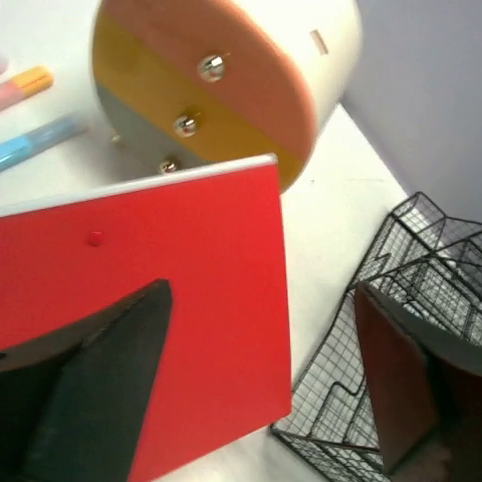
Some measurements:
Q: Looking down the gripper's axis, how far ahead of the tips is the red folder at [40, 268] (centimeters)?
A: around 3.6 cm
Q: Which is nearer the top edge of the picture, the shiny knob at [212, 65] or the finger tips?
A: the shiny knob at [212, 65]
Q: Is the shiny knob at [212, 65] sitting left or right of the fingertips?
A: left
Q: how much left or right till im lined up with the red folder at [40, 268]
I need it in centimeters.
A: left 11.7 cm
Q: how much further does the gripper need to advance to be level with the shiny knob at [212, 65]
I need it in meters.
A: around 0.232 m
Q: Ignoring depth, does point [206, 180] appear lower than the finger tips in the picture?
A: no
